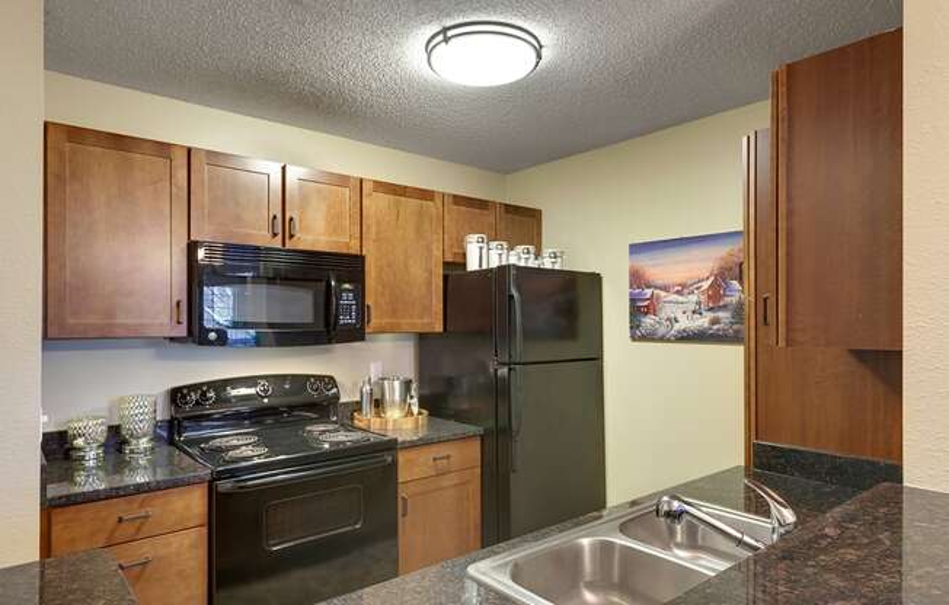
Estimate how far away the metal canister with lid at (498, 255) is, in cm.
308.0
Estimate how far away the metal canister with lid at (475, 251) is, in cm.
310.7
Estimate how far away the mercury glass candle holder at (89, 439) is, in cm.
214.8
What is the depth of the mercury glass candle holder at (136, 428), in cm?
229.5
